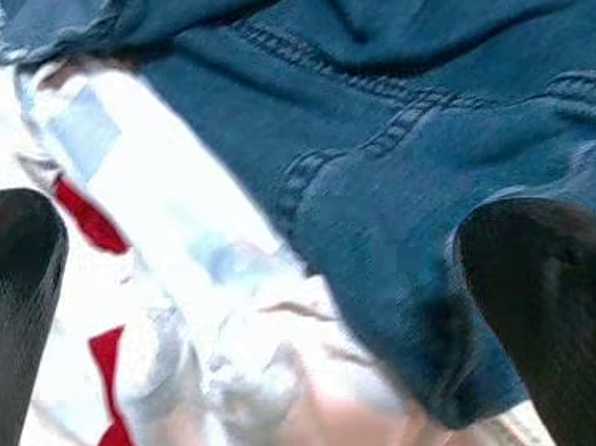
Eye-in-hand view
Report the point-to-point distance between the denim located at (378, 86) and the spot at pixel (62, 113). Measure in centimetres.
about 11.4 centimetres
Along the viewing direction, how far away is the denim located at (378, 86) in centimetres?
about 20.0 centimetres
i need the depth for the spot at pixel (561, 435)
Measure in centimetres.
about 8.9 centimetres
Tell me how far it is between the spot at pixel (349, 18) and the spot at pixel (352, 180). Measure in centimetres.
about 6.7 centimetres
